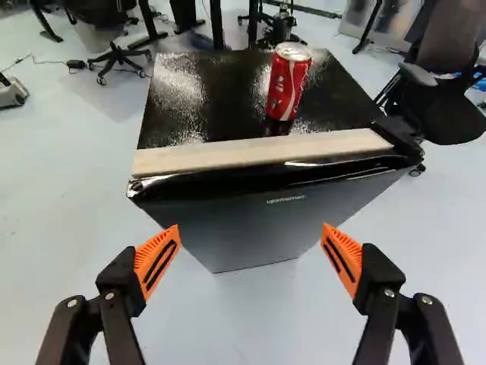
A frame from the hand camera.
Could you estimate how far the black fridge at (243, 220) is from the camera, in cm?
37.0
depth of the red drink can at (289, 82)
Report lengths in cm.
27.2
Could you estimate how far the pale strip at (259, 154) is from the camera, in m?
0.289
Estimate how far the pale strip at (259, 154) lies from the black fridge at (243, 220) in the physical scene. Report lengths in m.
0.145
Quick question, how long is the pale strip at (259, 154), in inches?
16.5
